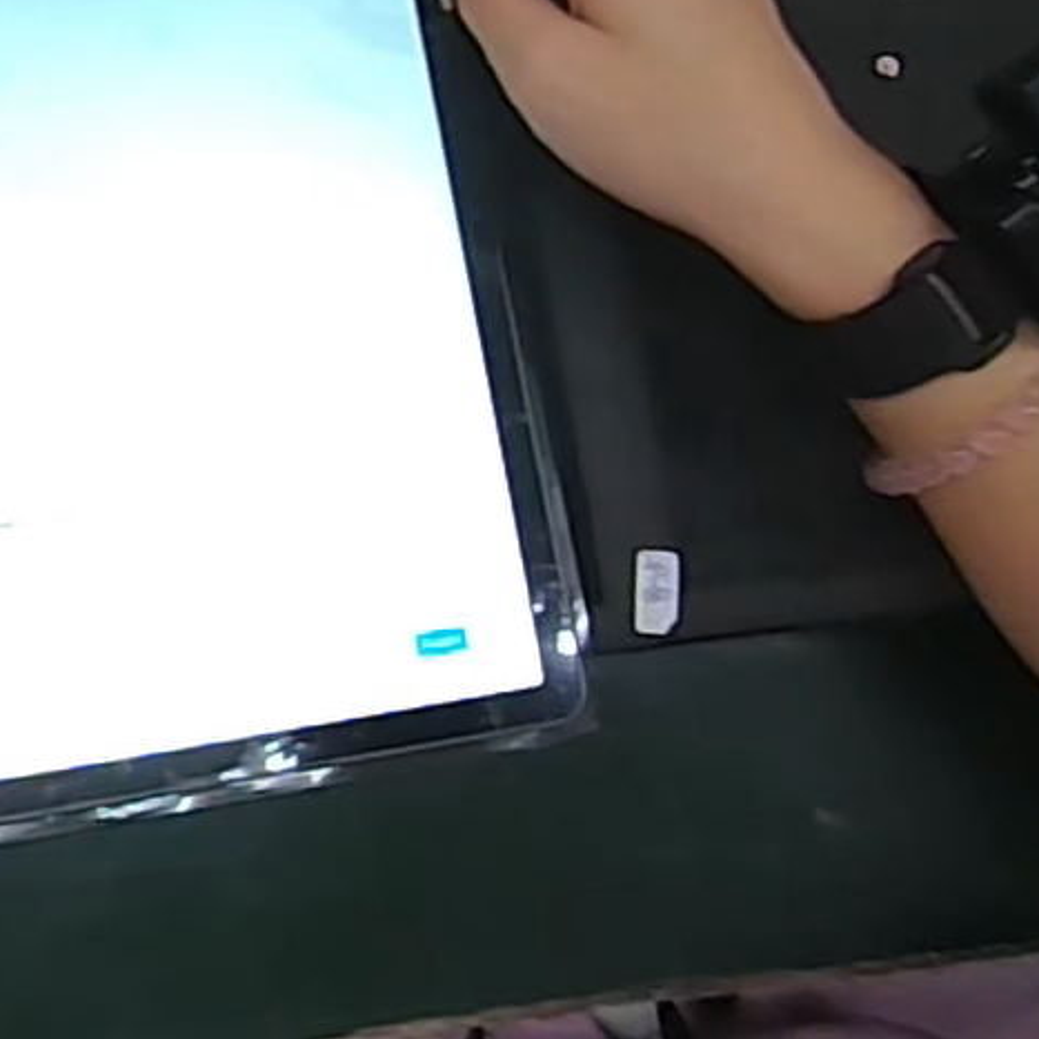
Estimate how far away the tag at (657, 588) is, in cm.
33.7
